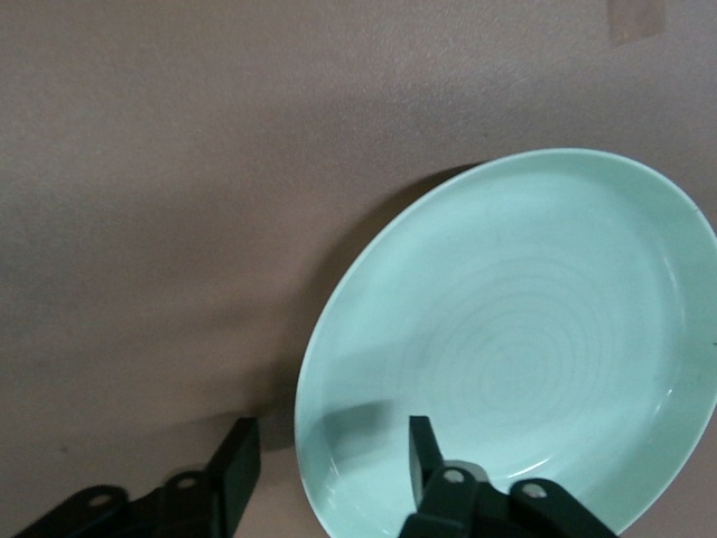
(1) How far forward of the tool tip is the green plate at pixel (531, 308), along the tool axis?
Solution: Around 1.1 cm.
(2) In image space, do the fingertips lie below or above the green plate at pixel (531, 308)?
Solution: Below.
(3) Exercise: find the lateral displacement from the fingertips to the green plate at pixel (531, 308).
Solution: 7.7 cm to the right.
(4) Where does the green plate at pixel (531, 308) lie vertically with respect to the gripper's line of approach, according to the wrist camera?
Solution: 4.8 cm up.
